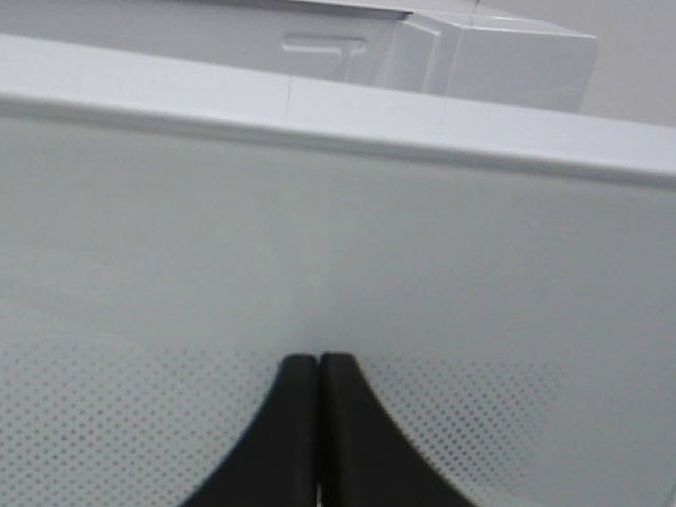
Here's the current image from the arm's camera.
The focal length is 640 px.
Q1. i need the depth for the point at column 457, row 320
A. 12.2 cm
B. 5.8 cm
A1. A

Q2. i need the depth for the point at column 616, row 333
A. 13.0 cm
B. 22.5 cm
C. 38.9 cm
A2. A

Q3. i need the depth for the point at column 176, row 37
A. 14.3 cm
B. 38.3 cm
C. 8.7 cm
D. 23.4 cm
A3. D

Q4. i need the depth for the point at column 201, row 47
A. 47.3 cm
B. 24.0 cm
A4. B

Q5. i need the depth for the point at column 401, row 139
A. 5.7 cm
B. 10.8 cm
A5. B

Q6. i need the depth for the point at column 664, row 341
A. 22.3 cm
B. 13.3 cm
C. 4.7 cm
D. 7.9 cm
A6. B

